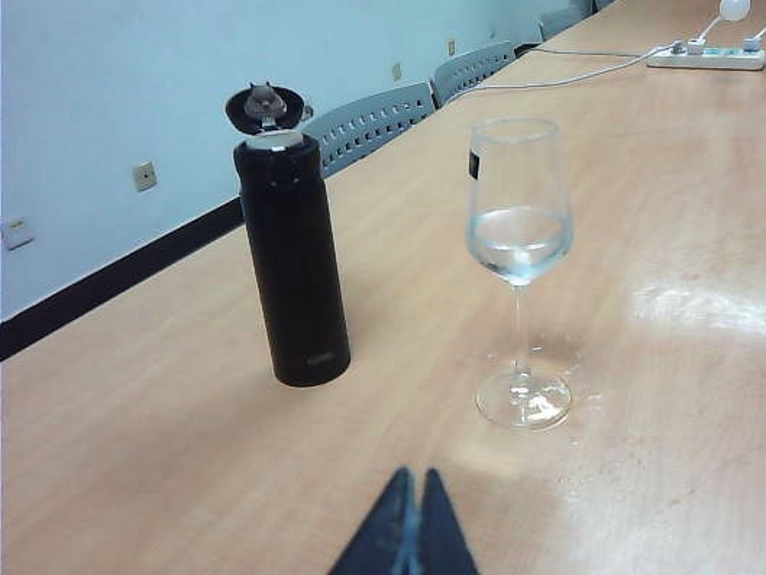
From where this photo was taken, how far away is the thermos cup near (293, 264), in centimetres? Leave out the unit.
51.5
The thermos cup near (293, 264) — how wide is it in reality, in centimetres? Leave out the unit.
6.4
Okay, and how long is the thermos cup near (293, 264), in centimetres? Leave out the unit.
25.7
